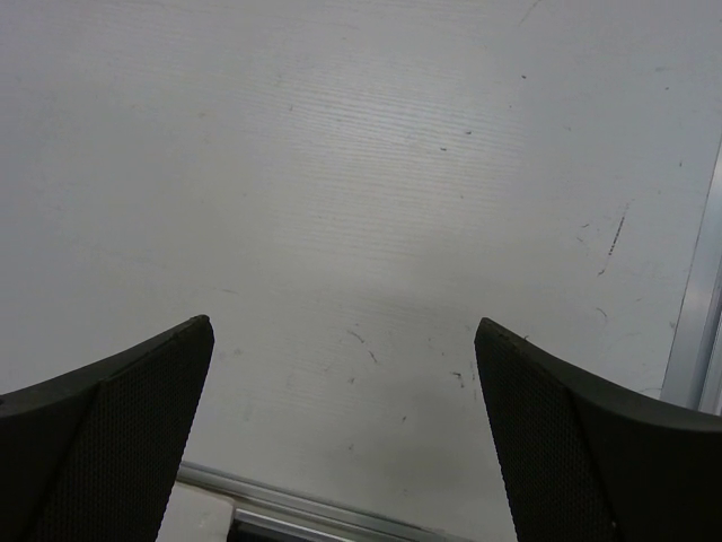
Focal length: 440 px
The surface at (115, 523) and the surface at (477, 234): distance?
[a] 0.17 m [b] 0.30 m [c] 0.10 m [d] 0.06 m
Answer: b
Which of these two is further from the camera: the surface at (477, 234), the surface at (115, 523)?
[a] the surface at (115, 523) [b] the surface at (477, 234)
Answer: b
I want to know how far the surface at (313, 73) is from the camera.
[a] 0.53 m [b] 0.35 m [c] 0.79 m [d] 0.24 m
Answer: b
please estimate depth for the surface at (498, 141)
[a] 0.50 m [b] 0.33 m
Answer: b
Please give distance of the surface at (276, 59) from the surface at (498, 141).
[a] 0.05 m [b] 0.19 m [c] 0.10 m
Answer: b
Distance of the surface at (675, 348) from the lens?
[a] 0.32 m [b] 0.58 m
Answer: a
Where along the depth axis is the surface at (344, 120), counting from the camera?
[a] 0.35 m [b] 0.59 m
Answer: a
